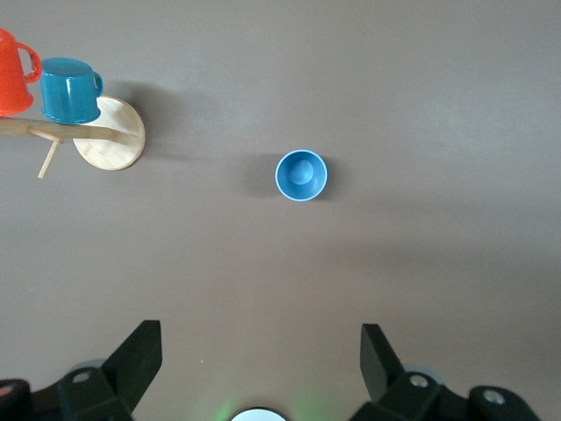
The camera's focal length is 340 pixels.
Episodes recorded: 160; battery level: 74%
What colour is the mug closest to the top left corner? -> Red-orange
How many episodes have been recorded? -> 160 episodes have been recorded.
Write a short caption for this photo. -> A robot gripper hovers above a grey surface with a few cups and a wooden stand.
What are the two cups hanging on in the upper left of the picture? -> A wooden mug stand
Straight-line distance, the point @ (421, 96) to the surface at (144, 346) in cm? Answer in a sentence. -> I'd say 59.6 centimeters.
